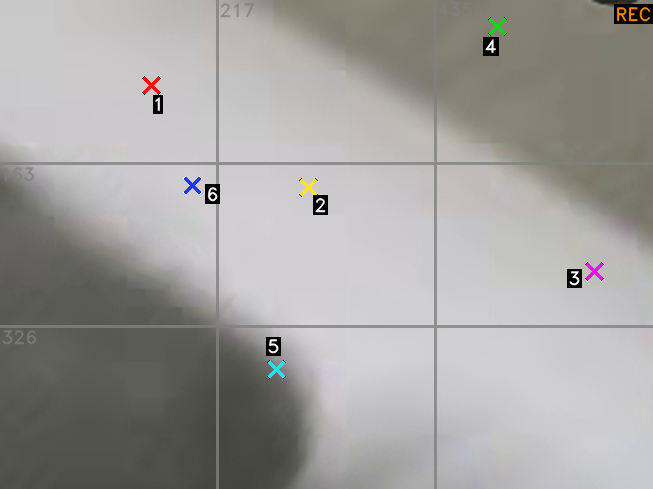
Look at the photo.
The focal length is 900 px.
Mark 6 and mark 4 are 34.0cm apart.
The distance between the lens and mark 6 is 48.1cm.
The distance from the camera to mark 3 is 55.9cm.
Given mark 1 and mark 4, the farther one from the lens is mark 4.
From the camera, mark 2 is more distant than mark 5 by 18.6cm.
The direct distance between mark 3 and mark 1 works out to 31.5cm.
